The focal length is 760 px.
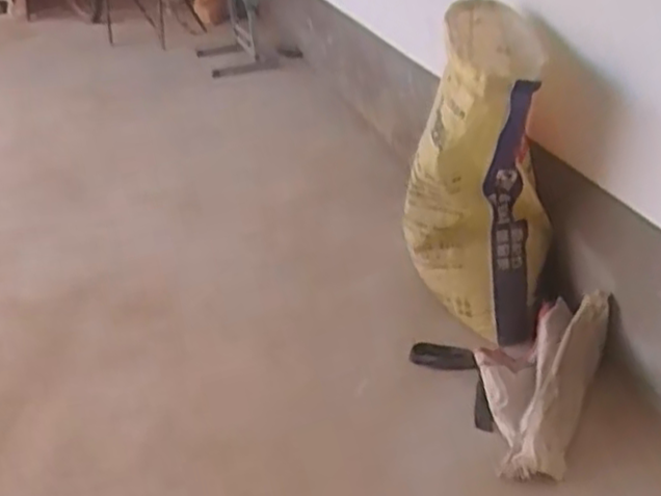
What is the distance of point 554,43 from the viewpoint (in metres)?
1.595

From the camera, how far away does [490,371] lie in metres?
1.609

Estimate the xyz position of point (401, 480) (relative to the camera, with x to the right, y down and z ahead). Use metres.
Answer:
(0.142, 0.464, 1.507)

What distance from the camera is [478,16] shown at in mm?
1621

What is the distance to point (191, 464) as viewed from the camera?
5.031 ft

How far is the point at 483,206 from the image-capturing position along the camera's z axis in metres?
1.622

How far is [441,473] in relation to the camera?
4.965 ft

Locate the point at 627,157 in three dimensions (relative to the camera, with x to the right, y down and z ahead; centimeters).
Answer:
(61.1, -18.6, 157.3)

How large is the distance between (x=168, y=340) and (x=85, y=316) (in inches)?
8.62

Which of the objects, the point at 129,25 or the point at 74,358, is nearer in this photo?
the point at 74,358

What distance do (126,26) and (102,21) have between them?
0.090 metres

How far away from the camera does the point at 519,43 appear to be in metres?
1.618

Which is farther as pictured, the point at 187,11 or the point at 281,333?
the point at 187,11

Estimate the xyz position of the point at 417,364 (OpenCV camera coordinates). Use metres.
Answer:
(0.198, 0.265, 1.729)

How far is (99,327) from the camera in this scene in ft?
5.827

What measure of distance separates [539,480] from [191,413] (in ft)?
2.386

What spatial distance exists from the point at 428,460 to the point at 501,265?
0.467 meters

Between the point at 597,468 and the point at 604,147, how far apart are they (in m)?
0.658

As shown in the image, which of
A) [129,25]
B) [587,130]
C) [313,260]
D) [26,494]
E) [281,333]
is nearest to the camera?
[26,494]

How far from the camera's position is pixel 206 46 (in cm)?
262.6

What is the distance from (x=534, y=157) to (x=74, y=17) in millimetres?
1726

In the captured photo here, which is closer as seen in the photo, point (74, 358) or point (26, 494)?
point (26, 494)

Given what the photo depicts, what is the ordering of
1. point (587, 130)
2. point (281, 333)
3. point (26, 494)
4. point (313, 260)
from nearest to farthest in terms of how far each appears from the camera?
1. point (26, 494)
2. point (587, 130)
3. point (281, 333)
4. point (313, 260)
